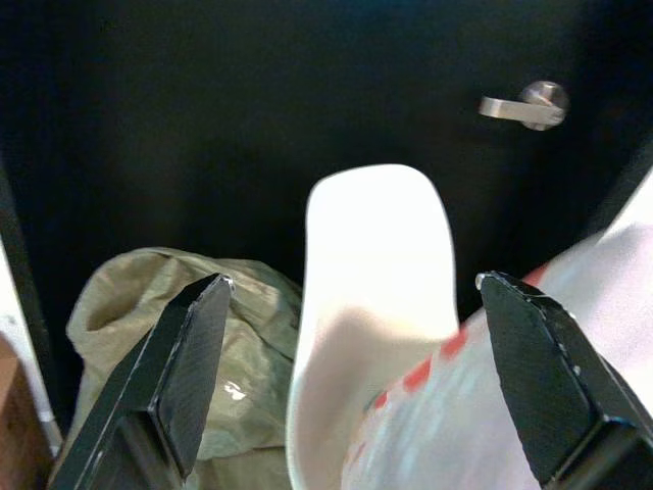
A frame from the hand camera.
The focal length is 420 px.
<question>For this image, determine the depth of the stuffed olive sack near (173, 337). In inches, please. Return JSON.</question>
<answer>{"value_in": 3.1}</answer>
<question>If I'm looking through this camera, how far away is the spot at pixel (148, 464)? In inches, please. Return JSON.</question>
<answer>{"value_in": 2.8}</answer>
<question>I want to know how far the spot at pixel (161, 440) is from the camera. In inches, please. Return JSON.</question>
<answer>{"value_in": 2.8}</answer>
